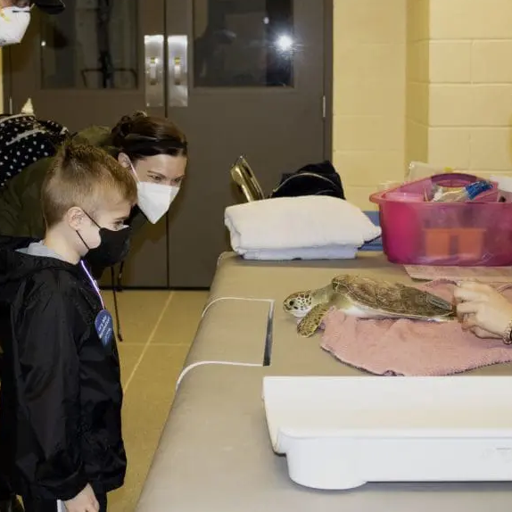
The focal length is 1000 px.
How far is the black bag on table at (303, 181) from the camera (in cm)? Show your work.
Endpoints: (270, 195), (345, 196)
Actual size ≈ 23.4 cm
Apparent size = √((345 - 270)² + (196 - 195)²) = 75 px
Depth = focal length × actual size / apparent size = 1000 × 23.4 / 75 = 312.0 cm
